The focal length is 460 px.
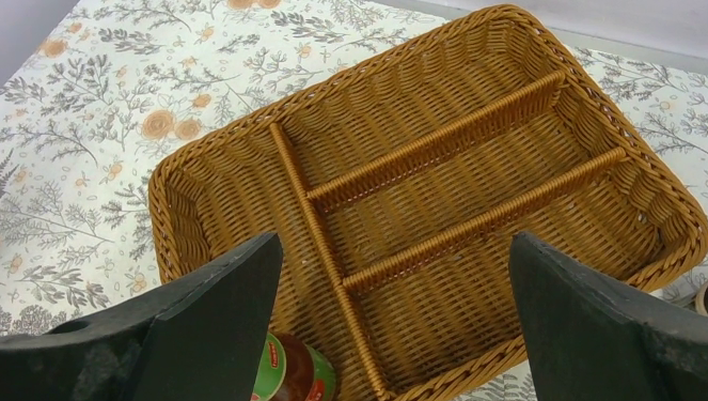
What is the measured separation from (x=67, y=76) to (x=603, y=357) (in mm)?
691

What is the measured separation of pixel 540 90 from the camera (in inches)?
15.53

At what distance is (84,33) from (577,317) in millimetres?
721

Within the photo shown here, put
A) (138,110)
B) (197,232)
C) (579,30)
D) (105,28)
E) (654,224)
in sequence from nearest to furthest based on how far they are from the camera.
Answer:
(654,224)
(197,232)
(579,30)
(138,110)
(105,28)

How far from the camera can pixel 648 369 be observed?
0.06 meters

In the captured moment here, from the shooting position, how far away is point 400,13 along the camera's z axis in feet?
1.78

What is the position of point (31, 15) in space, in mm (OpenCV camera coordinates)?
(-444, -257, 668)

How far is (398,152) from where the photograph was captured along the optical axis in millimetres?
395

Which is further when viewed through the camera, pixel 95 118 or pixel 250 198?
pixel 95 118

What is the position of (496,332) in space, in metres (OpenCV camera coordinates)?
(0.116, 0.107, 0.371)

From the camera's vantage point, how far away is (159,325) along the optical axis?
80 mm

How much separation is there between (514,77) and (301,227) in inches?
10.36

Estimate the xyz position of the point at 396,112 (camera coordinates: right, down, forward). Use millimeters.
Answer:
(45, -91, 474)

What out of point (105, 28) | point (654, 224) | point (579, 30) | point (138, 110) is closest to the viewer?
point (654, 224)

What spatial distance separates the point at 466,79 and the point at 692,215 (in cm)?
24.5

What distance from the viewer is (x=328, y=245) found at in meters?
0.39

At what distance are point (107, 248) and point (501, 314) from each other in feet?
1.28

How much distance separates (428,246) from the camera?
0.36 m

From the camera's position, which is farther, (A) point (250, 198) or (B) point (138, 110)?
(B) point (138, 110)

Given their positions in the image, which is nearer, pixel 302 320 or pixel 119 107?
pixel 302 320

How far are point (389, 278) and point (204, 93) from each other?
321 mm

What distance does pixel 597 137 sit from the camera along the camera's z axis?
1.278 feet

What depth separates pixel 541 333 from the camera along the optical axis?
11.2 centimetres
